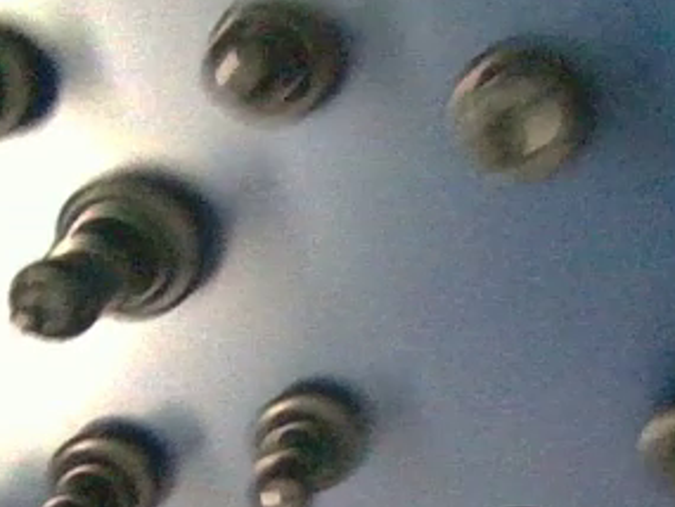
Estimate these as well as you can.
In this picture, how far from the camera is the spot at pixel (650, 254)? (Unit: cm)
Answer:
approx. 13.7 centimetres
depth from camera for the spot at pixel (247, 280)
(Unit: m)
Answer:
approx. 0.148 metres
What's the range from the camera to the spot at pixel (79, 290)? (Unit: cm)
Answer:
approx. 12.0 centimetres
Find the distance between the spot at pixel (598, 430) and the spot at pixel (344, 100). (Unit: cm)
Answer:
approx. 5.9 centimetres
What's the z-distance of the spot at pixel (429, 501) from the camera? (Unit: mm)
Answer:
approx. 151 millimetres
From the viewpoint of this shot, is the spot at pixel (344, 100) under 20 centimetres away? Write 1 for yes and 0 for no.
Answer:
1
